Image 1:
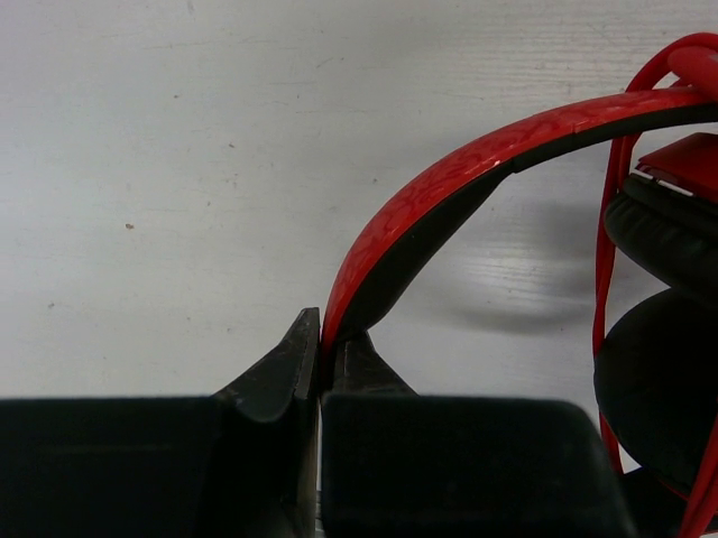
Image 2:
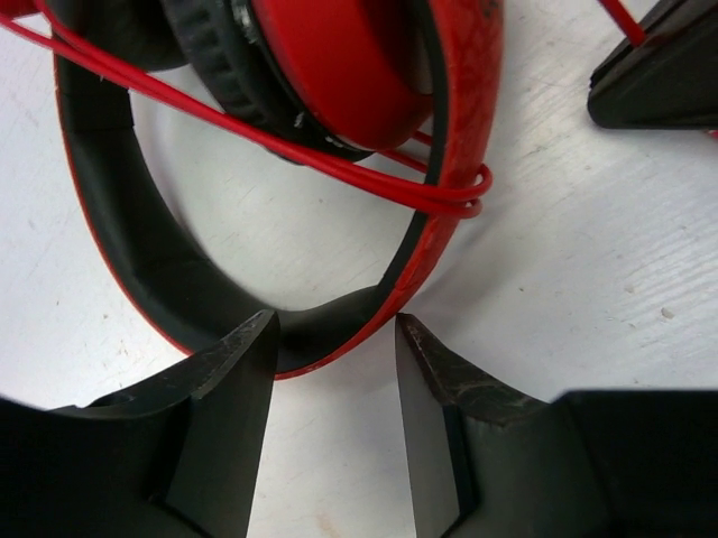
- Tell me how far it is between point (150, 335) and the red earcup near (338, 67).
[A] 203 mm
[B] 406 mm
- A
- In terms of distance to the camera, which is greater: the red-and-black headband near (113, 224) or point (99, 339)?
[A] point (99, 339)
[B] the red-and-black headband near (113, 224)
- A
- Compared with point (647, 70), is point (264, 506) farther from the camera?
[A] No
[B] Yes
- B
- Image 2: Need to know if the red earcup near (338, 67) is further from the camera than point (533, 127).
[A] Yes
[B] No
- B
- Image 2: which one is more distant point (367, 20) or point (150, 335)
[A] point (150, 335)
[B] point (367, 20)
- A
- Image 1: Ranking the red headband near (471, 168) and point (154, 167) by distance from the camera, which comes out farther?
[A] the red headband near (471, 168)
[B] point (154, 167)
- B
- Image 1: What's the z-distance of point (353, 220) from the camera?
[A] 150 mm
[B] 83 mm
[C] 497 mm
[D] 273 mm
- D
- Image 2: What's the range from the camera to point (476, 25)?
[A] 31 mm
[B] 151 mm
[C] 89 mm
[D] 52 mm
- C
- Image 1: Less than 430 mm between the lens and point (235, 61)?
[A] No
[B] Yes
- B
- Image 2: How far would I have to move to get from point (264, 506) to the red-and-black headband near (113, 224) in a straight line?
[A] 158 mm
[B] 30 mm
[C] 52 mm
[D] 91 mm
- A
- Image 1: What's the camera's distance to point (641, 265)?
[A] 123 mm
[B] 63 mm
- A
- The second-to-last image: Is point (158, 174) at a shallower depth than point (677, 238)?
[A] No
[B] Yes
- A
